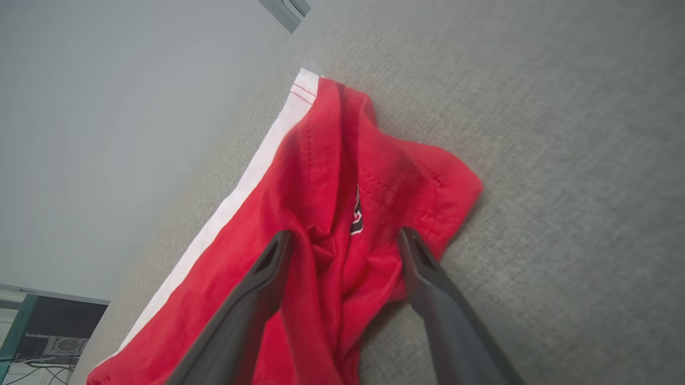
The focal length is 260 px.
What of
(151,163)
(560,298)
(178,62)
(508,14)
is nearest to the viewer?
(560,298)

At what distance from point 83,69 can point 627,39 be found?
741mm

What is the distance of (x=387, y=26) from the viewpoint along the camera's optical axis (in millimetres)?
163

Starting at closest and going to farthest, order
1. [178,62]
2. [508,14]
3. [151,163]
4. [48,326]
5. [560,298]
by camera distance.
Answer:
1. [560,298]
2. [508,14]
3. [178,62]
4. [151,163]
5. [48,326]

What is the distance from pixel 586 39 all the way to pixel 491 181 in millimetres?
58

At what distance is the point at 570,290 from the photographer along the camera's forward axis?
0.230 ft

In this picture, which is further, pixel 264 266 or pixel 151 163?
pixel 151 163

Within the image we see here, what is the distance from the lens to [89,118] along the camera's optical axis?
52.7cm

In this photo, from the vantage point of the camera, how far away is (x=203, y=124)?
2.043 feet

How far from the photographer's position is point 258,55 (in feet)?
1.91

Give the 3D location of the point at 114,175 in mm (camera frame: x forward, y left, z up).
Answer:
(610, 541, 92)

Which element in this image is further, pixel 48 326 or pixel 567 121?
pixel 48 326

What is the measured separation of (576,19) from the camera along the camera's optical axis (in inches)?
3.54

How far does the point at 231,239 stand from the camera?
17.1cm

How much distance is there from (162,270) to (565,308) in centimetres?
30.3

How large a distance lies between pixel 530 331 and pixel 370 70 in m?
0.15

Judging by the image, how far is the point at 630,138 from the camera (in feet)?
0.23

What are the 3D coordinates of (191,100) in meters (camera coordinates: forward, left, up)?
(0.583, 0.338, 0.255)

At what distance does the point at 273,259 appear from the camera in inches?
3.59

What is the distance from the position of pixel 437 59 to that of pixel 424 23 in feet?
0.11

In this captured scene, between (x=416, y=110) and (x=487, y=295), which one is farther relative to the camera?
(x=416, y=110)

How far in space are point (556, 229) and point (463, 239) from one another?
2.7 cm

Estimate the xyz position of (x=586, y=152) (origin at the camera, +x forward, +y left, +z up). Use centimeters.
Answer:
(7.6, -7.2, 1.8)
